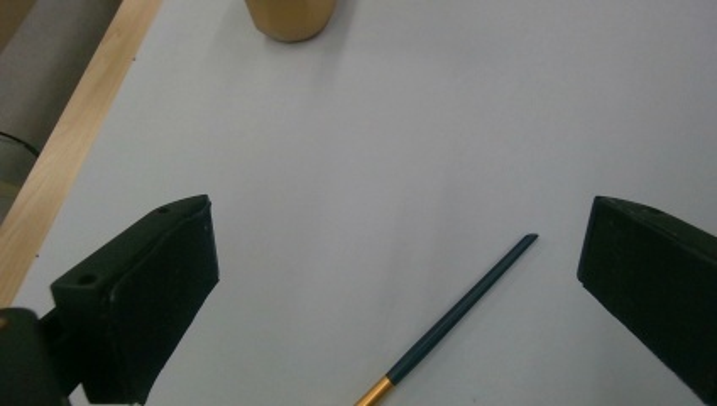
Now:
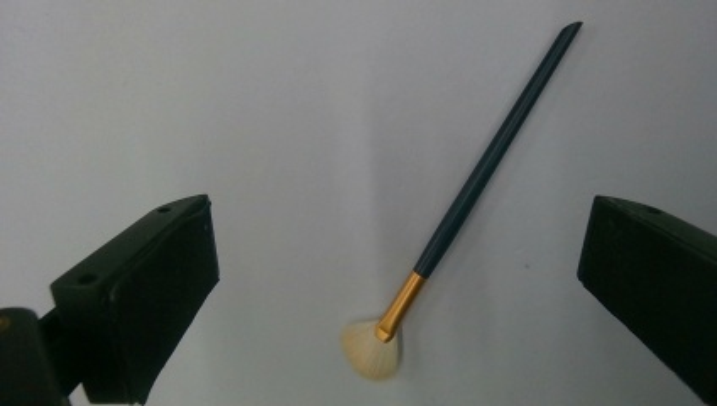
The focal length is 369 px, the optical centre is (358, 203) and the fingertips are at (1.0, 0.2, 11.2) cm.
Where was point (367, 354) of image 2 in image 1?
out of view
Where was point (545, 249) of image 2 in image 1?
[490, 390]
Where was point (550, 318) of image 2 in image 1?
out of view
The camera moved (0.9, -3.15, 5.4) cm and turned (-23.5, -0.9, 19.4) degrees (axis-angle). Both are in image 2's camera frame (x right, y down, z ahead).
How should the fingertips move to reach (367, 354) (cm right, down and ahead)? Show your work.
In image 1: out of view, so can't triangulate
Depth by eye ≈ 17.2 cm
Right of the camera = (x − centre x) × depth / focal length = (367 − 358) × 17.2 / 369 = 0.4 cm
Down from the camera = (y − centre y) × depth / focal length = (354 − 203) × 17.2 / 369 = 7.0 cm
From the fingertips = (right, down, depth) − fingertips = (0.4, 7.0, 17.2) − (1.0, 0.2, 11.2) = (-0.6, 6.8, 6.0) cm
Is that point where the fingertips would close? no
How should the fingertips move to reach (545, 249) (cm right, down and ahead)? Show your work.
In image 1: (490, 390)
Lens distortion: small
Corrected for the turn = (490, 390) rotated by (23.5, 0.9, -19.4) degrees = (511, 179)
Shift in y = 179 − 249 = -70 px
Pixels from centre = 179 − 203 = -24 px
Depth = (focal length × move down − pixels from centre × move ahead) / shift = (369 × (-3.15) − (-24) × 5.4) / (-70) = (-1162.35 − (-129.6)) / (-70) = -1032.75 / (-70) = 14.8 cm
Right of the camera = (x − centre x) × depth / focal length = (545 − 358) × 14.8 / 369 = 7.5 cm
Down from the camera = (y − centre y) × depth / focal length = (249 − 203) × 14.8 / 369 = 1.8 cm
From the fingertips = (right, down, depth) − fingertips = (7.5, 1.8, 14.8) − (1.0, 0.2, 11.2) = (6.5, 1.6, 3.6) cm
Is that point where the fingertips would close? no
